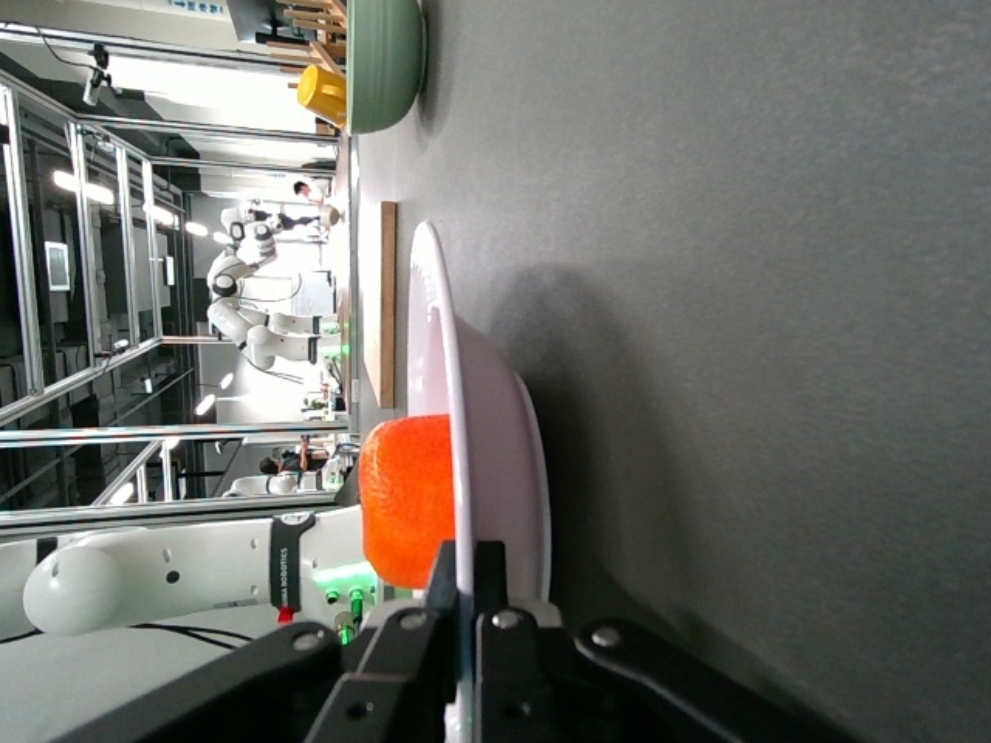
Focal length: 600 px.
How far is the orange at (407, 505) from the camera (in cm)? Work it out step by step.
Real span ≈ 6.1 cm
Edge pixels: (403, 418), (411, 589)
Apparent span = sqrt((411 - 403)^2 + (589 - 418)^2) = 171 px
Distance = focal length * real span / apparent span = 600 * 6.1 / 171 = 21.4 cm
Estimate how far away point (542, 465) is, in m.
0.178
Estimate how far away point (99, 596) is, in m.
0.636
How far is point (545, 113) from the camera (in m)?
0.211
